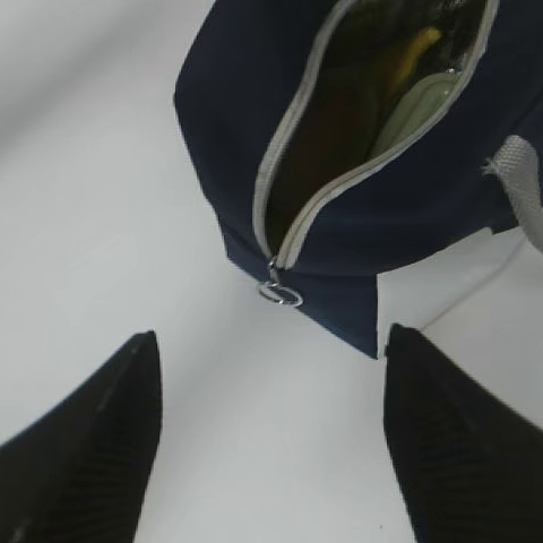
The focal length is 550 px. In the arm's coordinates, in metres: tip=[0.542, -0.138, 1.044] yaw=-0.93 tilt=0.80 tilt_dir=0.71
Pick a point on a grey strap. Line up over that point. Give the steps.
Grey strap: pixel (514, 164)
Where the gripper would land: (296, 436)
Gap right in the image ≈ 0.090 m
Gap up in the image ≈ 0.087 m
Image right, in the arm's axes = (cos(yaw), sin(yaw)) = (cos(-0.93), sin(-0.93)) = (0.598, -0.802)
Image up, in the arm's axes = (-sin(yaw), cos(yaw)) = (0.802, 0.598)
Move = gap right × image right + gap up × image up = 0.090 × (0.598, -0.802) + 0.087 × (0.802, 0.598) = (0.124, -0.020) m
New position = tip + move = (0.542, -0.138) + (0.124, -0.020) = (0.666, -0.158) m
Length of the move = √(0.124² + (-0.020)²) = 0.126 m
Lined up before the move (within 0.02 m)? 0.126 ≥ 0.02, so no
